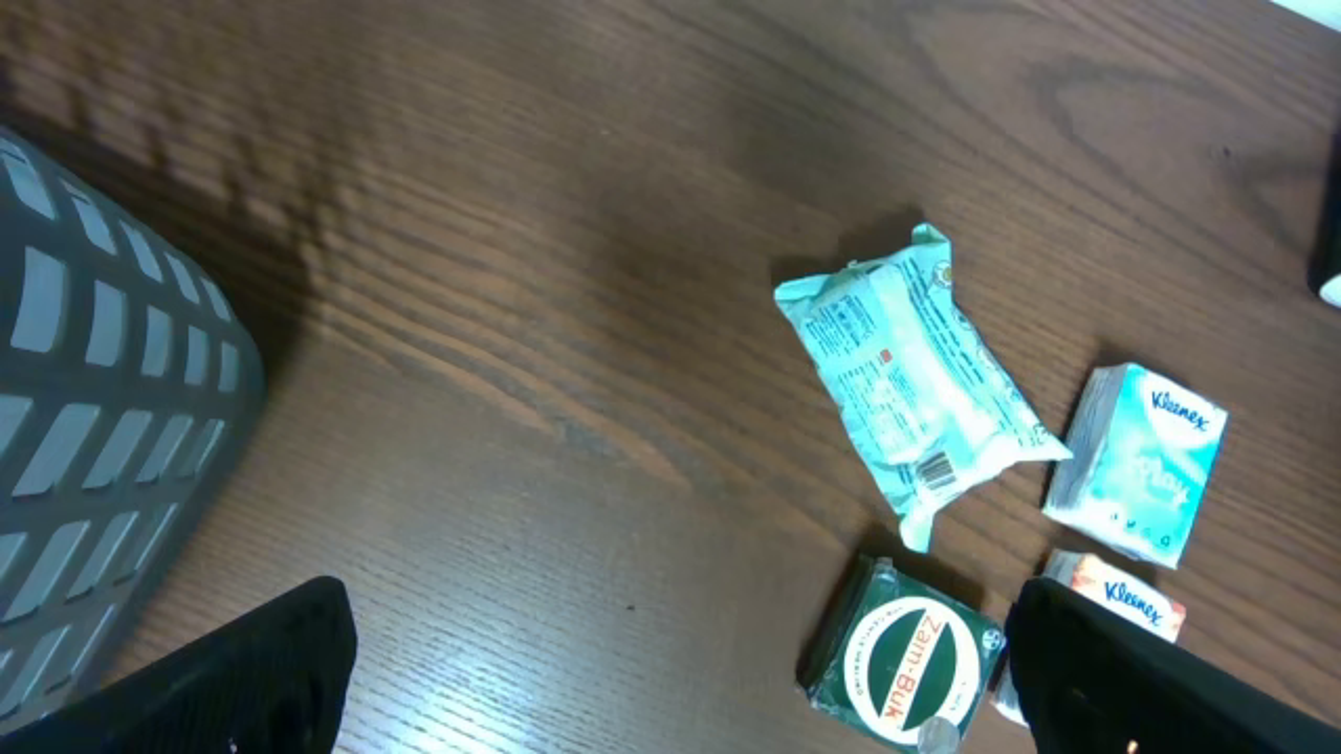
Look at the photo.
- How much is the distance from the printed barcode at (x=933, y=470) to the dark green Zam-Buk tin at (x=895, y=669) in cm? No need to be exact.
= 8
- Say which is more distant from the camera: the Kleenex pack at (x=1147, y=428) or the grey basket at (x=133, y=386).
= Kleenex pack
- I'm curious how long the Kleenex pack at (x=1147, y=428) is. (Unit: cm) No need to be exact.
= 8
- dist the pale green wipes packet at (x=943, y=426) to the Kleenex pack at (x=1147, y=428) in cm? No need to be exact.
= 9
